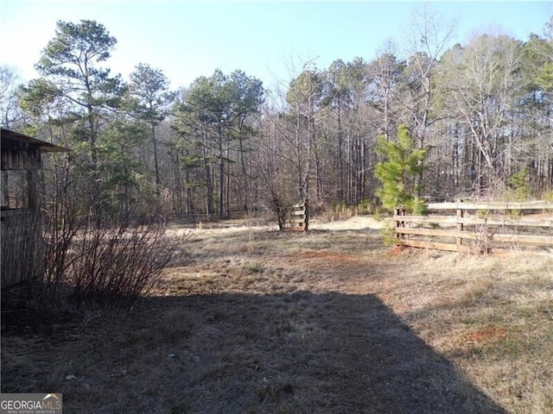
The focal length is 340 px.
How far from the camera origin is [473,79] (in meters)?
22.0

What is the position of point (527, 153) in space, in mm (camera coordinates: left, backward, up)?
(-17820, -24375, 3834)

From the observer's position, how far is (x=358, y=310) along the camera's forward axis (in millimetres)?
5562

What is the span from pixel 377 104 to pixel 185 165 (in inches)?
655

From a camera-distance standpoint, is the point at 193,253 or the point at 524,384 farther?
the point at 193,253

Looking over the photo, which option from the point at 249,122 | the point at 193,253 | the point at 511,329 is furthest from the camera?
the point at 249,122

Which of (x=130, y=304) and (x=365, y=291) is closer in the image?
(x=130, y=304)

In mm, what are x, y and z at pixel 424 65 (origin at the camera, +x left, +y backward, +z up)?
(-7850, -18188, 7529)

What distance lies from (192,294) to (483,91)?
2295 cm

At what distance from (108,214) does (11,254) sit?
4.18 feet

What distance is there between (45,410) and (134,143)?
73.0ft

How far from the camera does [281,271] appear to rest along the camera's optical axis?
330 inches

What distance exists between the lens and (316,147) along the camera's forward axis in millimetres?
24688

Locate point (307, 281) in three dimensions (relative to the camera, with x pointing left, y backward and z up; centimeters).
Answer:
(-66, -743, -162)

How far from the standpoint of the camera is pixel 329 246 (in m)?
11.8

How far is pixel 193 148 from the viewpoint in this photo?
3145 cm

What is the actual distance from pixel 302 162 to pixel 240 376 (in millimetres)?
17307

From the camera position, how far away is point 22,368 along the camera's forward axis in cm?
326

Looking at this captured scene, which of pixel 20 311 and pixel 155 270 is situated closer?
pixel 20 311

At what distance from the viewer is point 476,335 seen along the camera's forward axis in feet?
12.7

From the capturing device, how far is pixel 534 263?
5.88 metres

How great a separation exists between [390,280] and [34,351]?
19.7 ft

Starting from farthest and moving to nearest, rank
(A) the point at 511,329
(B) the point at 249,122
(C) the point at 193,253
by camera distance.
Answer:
(B) the point at 249,122, (C) the point at 193,253, (A) the point at 511,329
